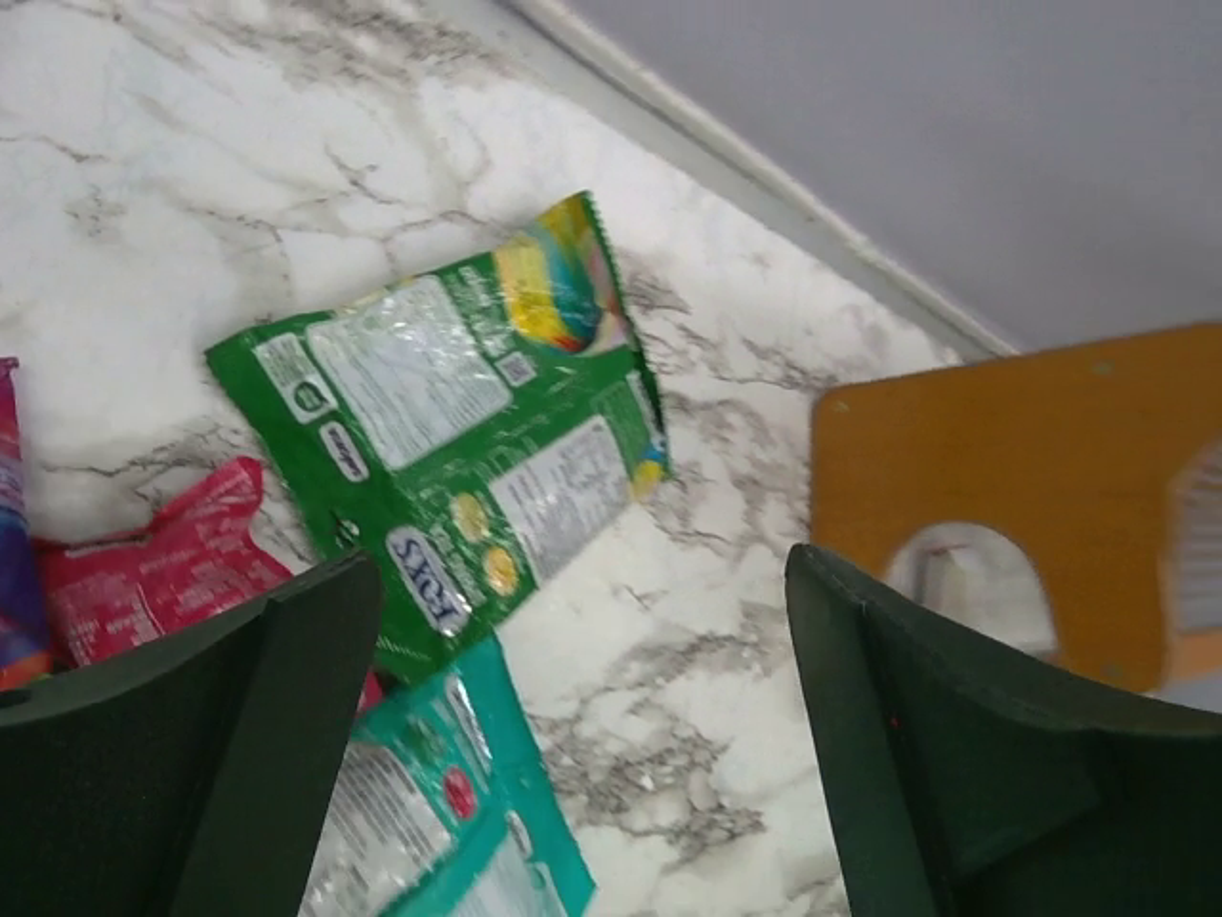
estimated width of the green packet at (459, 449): 15.5 cm
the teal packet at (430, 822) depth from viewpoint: 25.4 cm
